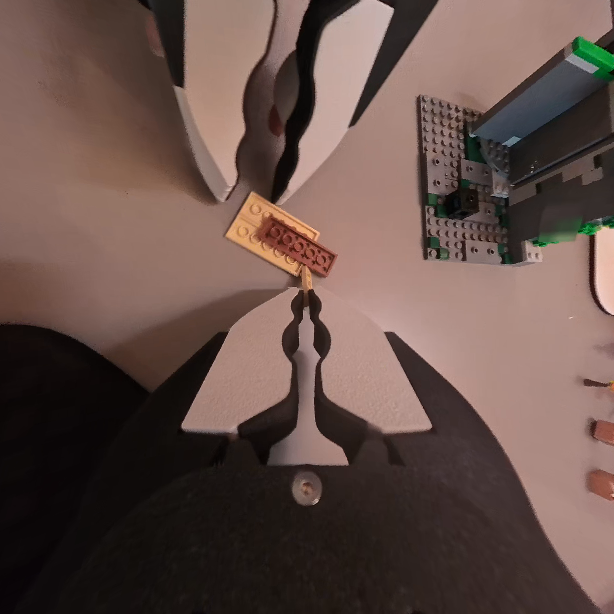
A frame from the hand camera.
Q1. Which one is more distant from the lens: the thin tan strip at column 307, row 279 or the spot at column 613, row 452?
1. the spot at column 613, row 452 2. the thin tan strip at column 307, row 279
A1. 1. the spot at column 613, row 452

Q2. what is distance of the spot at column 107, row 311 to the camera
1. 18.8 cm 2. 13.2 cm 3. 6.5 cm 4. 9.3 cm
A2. 2. 13.2 cm

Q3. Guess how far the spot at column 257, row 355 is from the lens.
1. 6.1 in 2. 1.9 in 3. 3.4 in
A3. 3. 3.4 in

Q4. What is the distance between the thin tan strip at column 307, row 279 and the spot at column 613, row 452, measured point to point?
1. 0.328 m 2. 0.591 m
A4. 1. 0.328 m

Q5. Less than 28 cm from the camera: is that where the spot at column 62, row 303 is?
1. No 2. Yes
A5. 2. Yes

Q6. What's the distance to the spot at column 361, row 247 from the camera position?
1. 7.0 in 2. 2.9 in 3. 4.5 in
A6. 1. 7.0 in

